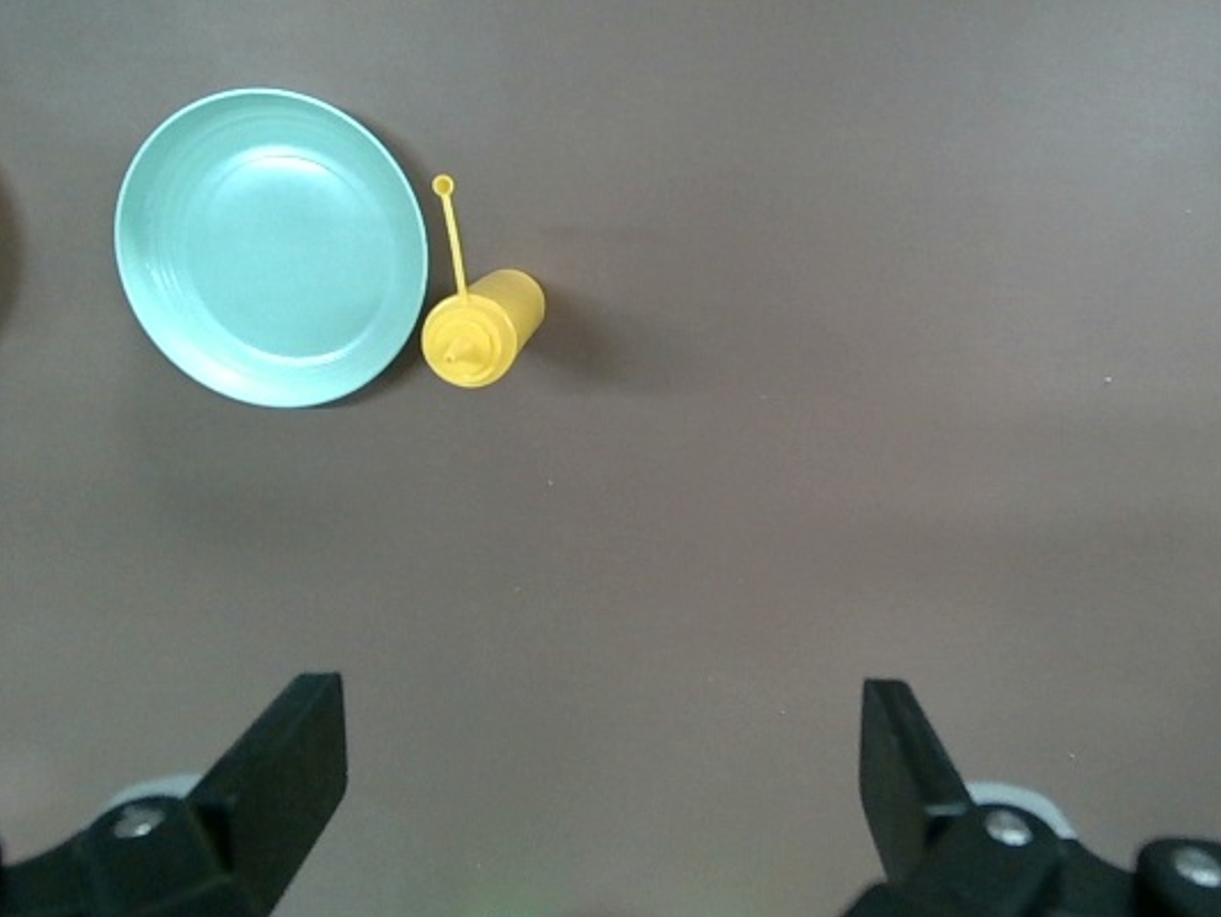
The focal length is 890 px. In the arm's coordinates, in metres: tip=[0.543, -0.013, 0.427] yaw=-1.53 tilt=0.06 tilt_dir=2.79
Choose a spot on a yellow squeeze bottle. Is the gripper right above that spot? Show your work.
Yellow squeeze bottle: pixel (476, 328)
Going straight down, the gripper lands at: (661, 354)
Gap right in the image: about -0.087 m
Gap up in the image: about 0.037 m
Image right, in the arm's axes = (cos(yaw), sin(yaw)) = (cos(-1.53), sin(-1.53)) = (0.041, -0.999)
Image up, in the arm's axes = (-sin(yaw), cos(yaw)) = (0.999, 0.041)
Move = gap right * image right + gap up * image up = -0.087 * (0.041, -0.999) + 0.037 * (0.999, 0.041) = (0.033, 0.088) m
New position = tip + move = (0.543, -0.013) + (0.033, 0.088) = (0.576, 0.075) m
Distance to move = sqrt(0.033^2 + 0.088^2) = 0.094 m
Lined up (within 0.02 m)? 0.094 >= 0.02, so no
